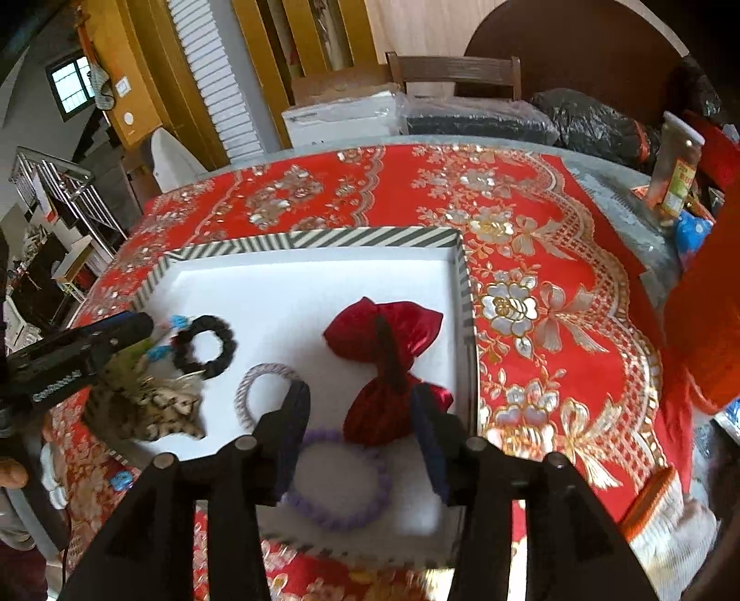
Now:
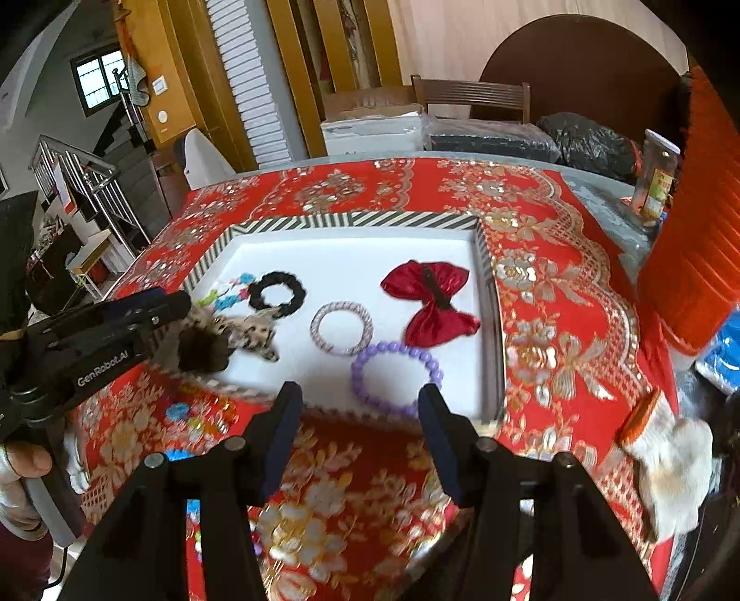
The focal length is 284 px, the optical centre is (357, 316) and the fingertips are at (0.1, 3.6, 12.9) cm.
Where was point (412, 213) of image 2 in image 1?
[370, 228]
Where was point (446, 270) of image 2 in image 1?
[408, 317]
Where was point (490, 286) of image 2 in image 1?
[467, 342]
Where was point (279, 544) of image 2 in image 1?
out of view
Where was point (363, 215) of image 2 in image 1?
[308, 232]
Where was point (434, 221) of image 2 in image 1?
[399, 237]
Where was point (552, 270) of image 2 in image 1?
[558, 300]
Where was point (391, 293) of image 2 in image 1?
[335, 350]
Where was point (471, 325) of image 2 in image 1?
[439, 404]
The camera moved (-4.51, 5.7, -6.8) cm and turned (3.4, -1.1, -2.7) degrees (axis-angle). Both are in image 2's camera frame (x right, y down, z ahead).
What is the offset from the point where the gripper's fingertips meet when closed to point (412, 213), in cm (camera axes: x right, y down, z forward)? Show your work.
Match in image 1: (370, 228)
Lens distortion: too large to triangulate
Depth ≈ 29.6 cm
Right of the camera ≈ 6.1 cm
Down from the camera ≈ -11.4 cm
From the fingertips = (right, down, depth) - fingertips = (6.1, -11.4, 29.6) - (0.1, 3.6, 12.9) = (6.0, -15.0, 16.7) cm
Is that point where the fingertips would close? no
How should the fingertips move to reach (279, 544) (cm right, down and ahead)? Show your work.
Match in image 1: out of view, so can't triangulate
Depth ≈ 14.3 cm
Right of the camera ≈ -5.4 cm
Down from the camera ≈ 15.8 cm
From the fingertips = (right, down, depth) - fingertips = (-5.4, 15.8, 14.3) - (0.1, 3.6, 12.9) = (-5.5, 12.2, 1.4) cm
Is that point where the fingertips would close? no
